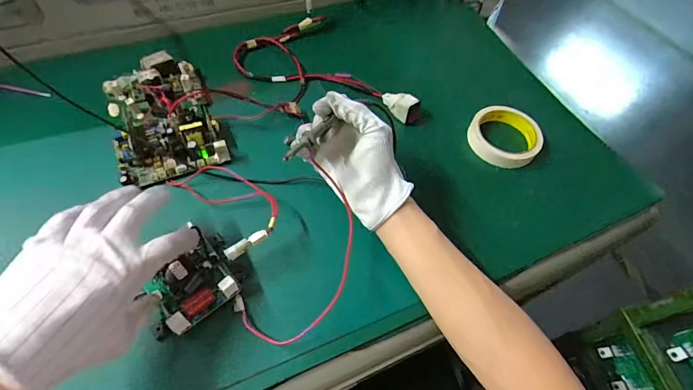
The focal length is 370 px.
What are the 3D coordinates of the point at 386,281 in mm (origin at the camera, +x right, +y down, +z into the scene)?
(42, 90, 390)

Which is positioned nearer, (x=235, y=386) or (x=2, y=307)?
(x=2, y=307)

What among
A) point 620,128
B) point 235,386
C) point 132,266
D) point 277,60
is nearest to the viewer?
point 132,266

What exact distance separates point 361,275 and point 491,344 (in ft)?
0.448

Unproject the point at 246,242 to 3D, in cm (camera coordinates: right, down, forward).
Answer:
(-9.9, 4.7, 36.8)

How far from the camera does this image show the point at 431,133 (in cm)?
51.2

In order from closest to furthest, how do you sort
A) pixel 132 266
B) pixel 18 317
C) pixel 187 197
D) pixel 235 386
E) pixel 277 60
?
pixel 18 317
pixel 132 266
pixel 235 386
pixel 187 197
pixel 277 60

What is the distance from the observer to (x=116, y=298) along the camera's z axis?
271 millimetres

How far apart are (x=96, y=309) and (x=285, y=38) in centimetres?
48.4

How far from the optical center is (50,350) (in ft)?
0.770

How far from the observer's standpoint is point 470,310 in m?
0.342

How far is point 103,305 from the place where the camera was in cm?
26.3

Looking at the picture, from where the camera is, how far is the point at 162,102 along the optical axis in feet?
1.568

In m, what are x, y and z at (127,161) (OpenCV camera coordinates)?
(-0.259, -0.039, 0.440)

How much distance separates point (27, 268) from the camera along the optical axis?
0.842 feet

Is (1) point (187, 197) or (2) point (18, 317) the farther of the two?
(1) point (187, 197)

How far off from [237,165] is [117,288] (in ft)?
0.713

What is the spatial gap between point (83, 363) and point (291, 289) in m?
0.182

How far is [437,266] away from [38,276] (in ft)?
1.030

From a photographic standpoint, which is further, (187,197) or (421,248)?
(187,197)

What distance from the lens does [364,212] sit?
38.5cm

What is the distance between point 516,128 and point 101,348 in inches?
21.04

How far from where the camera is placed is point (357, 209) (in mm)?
389
